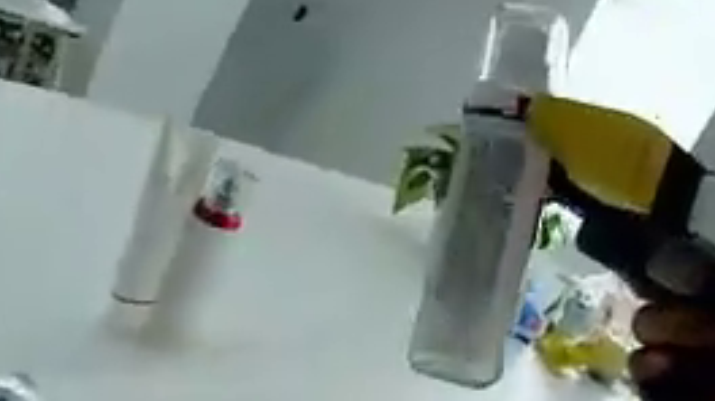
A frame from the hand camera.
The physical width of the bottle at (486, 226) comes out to 2.8 centimeters.
